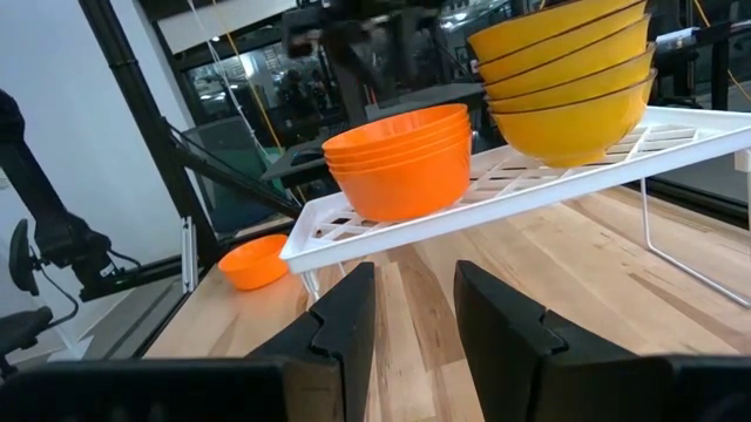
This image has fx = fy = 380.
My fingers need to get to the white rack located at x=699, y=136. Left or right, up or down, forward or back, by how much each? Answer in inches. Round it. Shift 9 inches right, 0 inches up and 7 inches forward.
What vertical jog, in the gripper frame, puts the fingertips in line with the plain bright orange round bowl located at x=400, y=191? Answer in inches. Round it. The up/down offset of the plain bright orange round bowl located at x=400, y=191 from the tool axis, in the tool frame, is 1 inch down.
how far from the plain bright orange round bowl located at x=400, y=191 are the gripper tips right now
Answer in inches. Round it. I'd put it at 7 inches.
